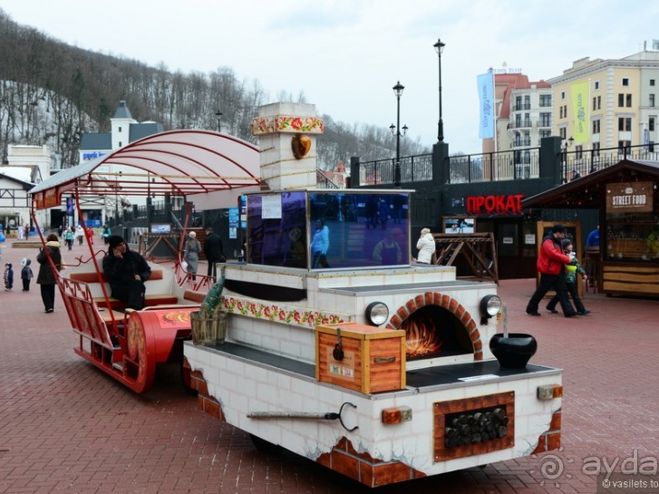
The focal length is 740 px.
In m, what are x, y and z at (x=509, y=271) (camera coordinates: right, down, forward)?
(6.28, 0.85, 25.71)

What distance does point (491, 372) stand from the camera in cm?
538

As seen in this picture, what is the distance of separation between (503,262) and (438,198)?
369 centimetres

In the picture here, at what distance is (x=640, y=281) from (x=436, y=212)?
11.1 metres

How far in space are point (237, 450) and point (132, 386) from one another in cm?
236

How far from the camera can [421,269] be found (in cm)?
667

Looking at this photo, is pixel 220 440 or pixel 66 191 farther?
pixel 66 191

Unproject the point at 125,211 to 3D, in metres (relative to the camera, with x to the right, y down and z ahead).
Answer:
(-14.86, -2.58, 54.12)

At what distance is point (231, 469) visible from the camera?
5936 millimetres

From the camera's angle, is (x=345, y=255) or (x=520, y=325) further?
(x=520, y=325)

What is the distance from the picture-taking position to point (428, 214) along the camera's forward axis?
27847mm

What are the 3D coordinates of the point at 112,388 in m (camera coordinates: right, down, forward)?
(-2.67, 1.74, 9.16)

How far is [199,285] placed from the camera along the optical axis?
11.5 metres

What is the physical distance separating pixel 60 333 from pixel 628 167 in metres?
12.4

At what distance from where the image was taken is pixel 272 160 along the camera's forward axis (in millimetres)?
7879

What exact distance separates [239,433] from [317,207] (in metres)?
2.33

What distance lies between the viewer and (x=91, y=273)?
11280 mm

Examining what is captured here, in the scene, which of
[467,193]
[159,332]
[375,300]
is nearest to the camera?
[375,300]

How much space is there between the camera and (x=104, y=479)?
19.0 feet

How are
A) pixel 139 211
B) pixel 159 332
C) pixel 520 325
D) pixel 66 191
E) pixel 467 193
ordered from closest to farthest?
1. pixel 159 332
2. pixel 66 191
3. pixel 520 325
4. pixel 467 193
5. pixel 139 211

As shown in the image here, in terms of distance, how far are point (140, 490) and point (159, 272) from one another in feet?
20.2

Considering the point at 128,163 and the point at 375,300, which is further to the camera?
the point at 128,163

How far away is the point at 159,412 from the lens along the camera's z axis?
7882 mm
